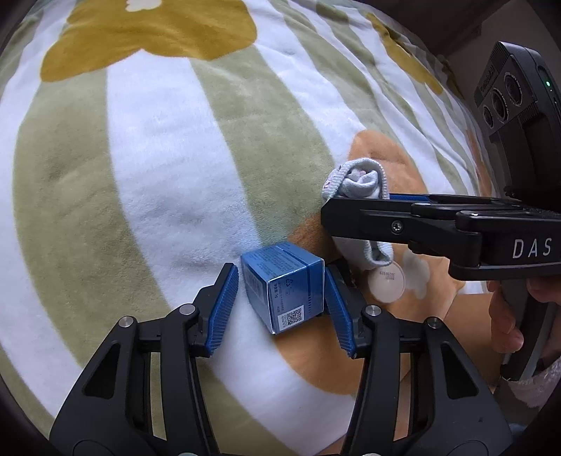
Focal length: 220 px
(1) Tell me whether the point at (156, 115) is closer to the camera than the point at (346, 331).
A: Yes B: No
Solution: B
(2) how far is it the point at (156, 115) to the point at (367, 282)
A: 17.7 centimeters B: 9.6 centimeters
Solution: A
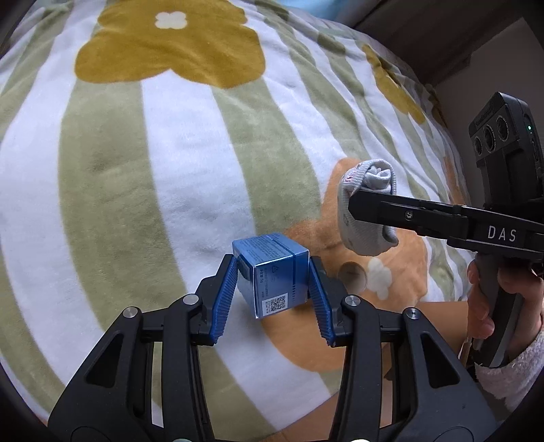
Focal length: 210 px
(3) Tell me whether the point at (123, 267) is closer to the camera than the point at (214, 76).
A: No B: Yes
Solution: B
(4) how far is it the point at (123, 267) to the point at (203, 355)
A: 2.7 centimeters B: 8.7 centimeters C: 4.8 centimeters D: 1.5 centimeters
Solution: B
